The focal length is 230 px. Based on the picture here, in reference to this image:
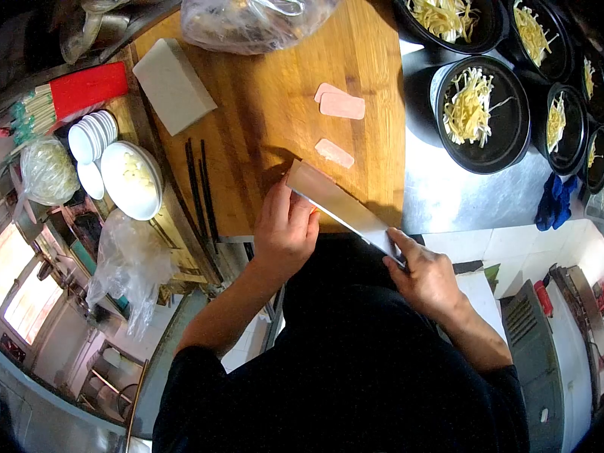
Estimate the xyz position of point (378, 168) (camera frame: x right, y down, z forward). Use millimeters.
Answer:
(124, -93, 351)

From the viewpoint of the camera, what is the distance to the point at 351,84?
279 millimetres

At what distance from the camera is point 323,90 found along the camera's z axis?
0.288 metres

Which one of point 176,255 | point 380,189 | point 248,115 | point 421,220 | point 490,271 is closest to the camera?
point 248,115

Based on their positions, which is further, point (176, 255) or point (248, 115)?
point (176, 255)

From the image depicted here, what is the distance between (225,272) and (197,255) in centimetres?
11.4

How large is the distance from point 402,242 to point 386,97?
0.688 ft

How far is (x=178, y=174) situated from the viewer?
41.0cm

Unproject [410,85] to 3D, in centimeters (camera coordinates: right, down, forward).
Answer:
(17.6, -22.6, 29.4)

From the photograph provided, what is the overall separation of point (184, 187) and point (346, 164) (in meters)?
0.321

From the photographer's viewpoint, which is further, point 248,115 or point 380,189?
point 380,189

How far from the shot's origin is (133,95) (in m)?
0.308

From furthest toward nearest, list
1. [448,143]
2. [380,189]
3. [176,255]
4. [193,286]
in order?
[193,286], [176,255], [380,189], [448,143]

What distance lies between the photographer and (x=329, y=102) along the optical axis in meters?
0.297

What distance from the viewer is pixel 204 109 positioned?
30.2 centimetres

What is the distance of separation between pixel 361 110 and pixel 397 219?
0.206 meters

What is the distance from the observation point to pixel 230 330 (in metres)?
0.352

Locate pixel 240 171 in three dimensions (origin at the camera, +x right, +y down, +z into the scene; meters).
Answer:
(-0.110, -0.098, 0.396)

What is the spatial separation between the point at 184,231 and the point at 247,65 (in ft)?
1.262

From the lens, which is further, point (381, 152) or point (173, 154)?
point (173, 154)

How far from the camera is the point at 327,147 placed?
344mm

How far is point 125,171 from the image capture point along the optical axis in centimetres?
37.1

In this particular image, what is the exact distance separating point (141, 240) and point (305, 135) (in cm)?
44.6
